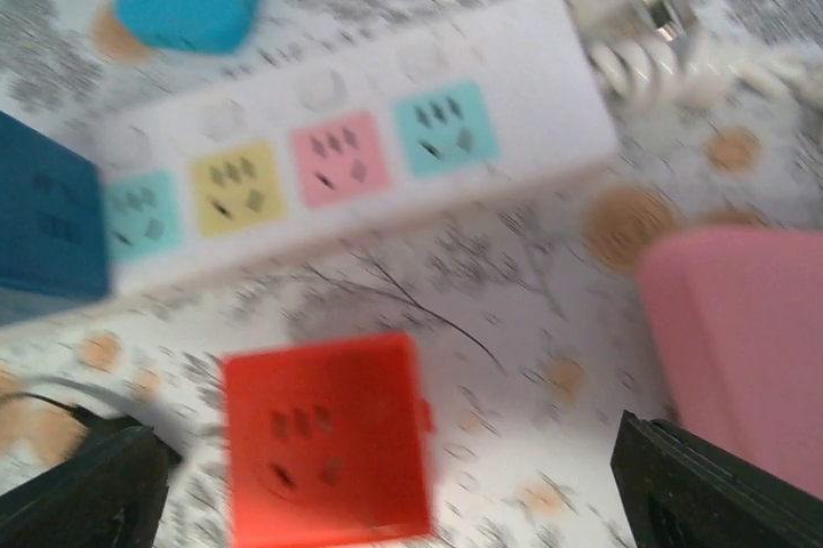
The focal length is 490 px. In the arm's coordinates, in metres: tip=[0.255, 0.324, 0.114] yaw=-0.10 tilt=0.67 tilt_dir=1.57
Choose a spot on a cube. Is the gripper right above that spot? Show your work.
Cube: at (5, 254)
Going straight down, the gripper lands at: (414, 432)
Error right in the image ~ -0.120 m
Error up in the image ~ 0.050 m
Image right, in the arm's axes = (cos(yaw), sin(yaw)) = (cos(-0.10), sin(-0.10)) = (0.995, -0.100)
Image up, in the arm's axes = (-sin(yaw), cos(yaw)) = (0.100, 0.995)
Move = error right * image right + error up * image up = -0.120 * (0.995, -0.100) + 0.050 * (0.100, 0.995) = (-0.114, 0.062) m
Target = tip + move = (0.255, 0.324) + (-0.114, 0.062) = (0.141, 0.386) m
Distance to move = sqrt((-0.114)**2 + 0.062**2) = 0.130 m
Lined up (within 0.02 m)? 0.130 >= 0.02, so no
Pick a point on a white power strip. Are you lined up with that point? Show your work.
White power strip: at (449, 117)
Going straight down, the gripper lands at: (414, 432)
Error right in the image ~ 0.014 m
Error up in the image ~ 0.113 m
Image right, in the arm's axes = (cos(yaw), sin(yaw)) = (cos(-0.10), sin(-0.10)) = (0.995, -0.100)
Image up, in the arm's axes = (-sin(yaw), cos(yaw)) = (0.100, 0.995)
Move = error right * image right + error up * image up = 0.014 * (0.995, -0.100) + 0.113 * (0.100, 0.995) = (0.025, 0.111) m
Target = tip + move = (0.255, 0.324) + (0.025, 0.111) = (0.280, 0.435) m
Distance to move = sqrt(0.025**2 + 0.111**2) = 0.114 m
Lined up (within 0.02 m)? 0.114 >= 0.02, so no
